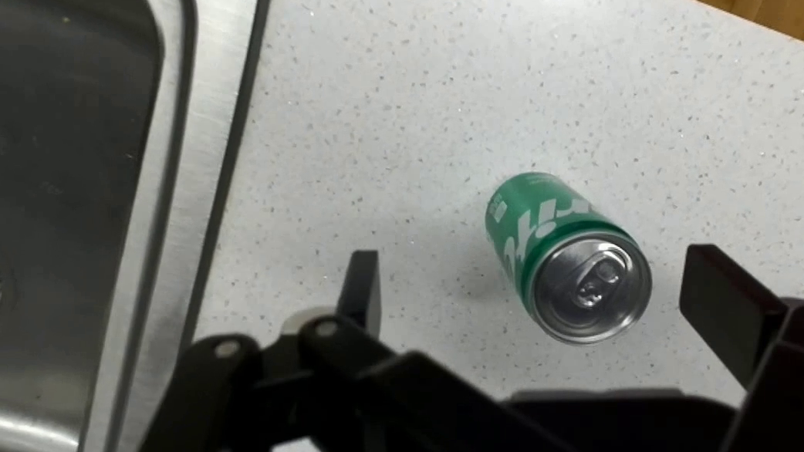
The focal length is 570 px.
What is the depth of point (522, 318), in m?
0.364
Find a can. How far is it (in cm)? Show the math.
Location: (575, 264)
Edges: (521, 300), (604, 217)
Span in the image = √((604 - 521)² + (300 - 217)²) = 117 px
Real span ≈ 5.1 cm
Distance from the camera = focal length × real span / span in the image = 570 × 5.1 / 117 = 24.8 cm
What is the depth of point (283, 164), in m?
0.327
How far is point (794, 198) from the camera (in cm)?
35.5
